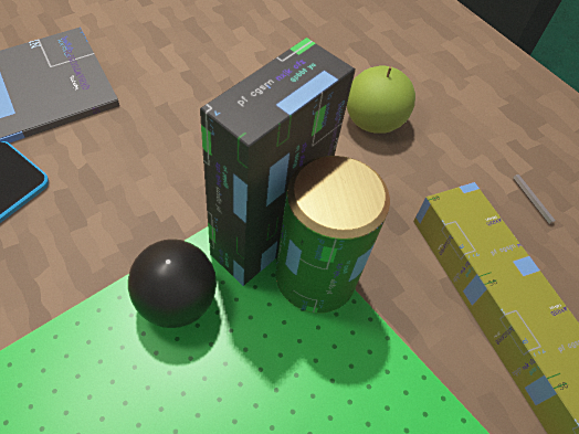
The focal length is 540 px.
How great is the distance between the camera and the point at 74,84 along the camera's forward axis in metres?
0.542

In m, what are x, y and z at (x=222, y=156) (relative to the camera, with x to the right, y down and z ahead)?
(-0.041, -0.037, 0.328)

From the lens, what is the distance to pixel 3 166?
479 mm

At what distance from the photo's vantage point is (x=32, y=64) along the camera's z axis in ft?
1.816

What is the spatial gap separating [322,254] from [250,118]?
10.3 cm

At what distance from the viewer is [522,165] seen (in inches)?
21.34

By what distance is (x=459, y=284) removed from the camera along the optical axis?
454 millimetres

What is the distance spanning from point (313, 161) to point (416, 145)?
0.698ft

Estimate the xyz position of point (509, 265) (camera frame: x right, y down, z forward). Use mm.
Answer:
(166, 37, 432)

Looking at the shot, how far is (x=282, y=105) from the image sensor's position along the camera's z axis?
1.041 ft

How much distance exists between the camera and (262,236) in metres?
0.403

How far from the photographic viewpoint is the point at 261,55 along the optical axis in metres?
0.601

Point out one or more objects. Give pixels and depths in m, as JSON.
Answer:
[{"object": "book", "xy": [9, 95], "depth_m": 0.527}, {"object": "box", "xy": [267, 149], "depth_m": 0.319}, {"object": "ball", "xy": [171, 283], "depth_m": 0.370}, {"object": "can", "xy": [328, 231], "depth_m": 0.337}]
